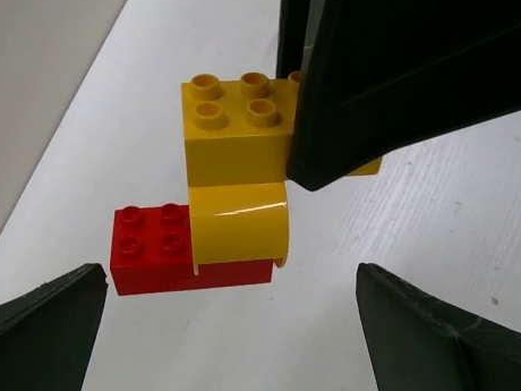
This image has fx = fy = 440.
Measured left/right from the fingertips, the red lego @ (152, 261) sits 2.8 cm left.
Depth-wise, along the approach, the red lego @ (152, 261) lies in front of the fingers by 1.2 cm.
